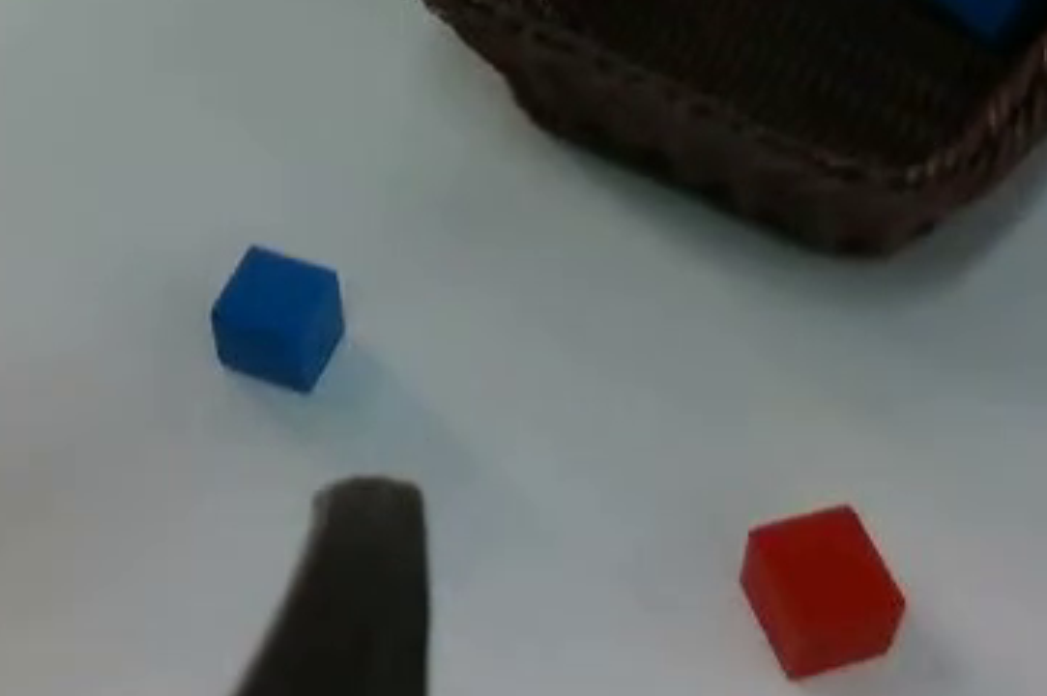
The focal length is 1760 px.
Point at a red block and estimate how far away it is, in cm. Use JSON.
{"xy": [825, 593], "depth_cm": 44.4}
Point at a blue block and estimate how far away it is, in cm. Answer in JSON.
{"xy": [276, 317], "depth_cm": 50.8}
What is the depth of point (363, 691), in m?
0.088
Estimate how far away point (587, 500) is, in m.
0.496
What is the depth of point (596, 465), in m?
0.503
